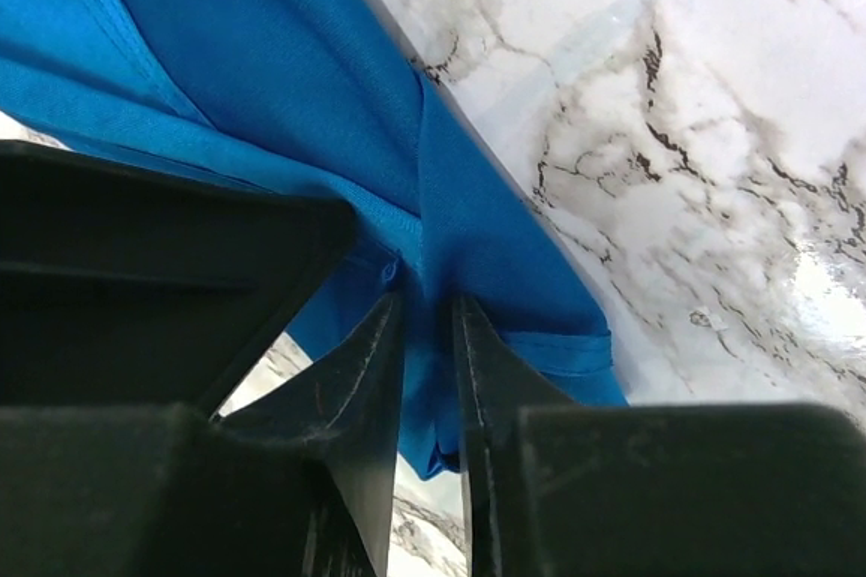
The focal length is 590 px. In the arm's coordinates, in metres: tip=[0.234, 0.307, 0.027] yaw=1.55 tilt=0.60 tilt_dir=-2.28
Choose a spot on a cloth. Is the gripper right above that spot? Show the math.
Cloth: at (167, 20)
Where the gripper would land: (428, 307)
Error right in the image ≈ -0.079 m
Error up in the image ≈ 0.063 m
Image right, in the arm's axes = (cos(yaw), sin(yaw)) = (cos(1.55), sin(1.55)) = (0.021, 1.000)
Image up, in the arm's axes = (-sin(yaw), cos(yaw)) = (-1.000, 0.021)
Move = error right · image right + error up · image up = -0.079 · (0.021, 1.000) + 0.063 · (-1.000, 0.021) = (-0.065, -0.078) m
New position = tip + move = (0.234, 0.307) + (-0.065, -0.078) = (0.169, 0.229) m
Distance to move = √((-0.065)² + (-0.078)²) = 0.102 m
Lined up (within 0.02 m)? 0.102 ≥ 0.02, so no
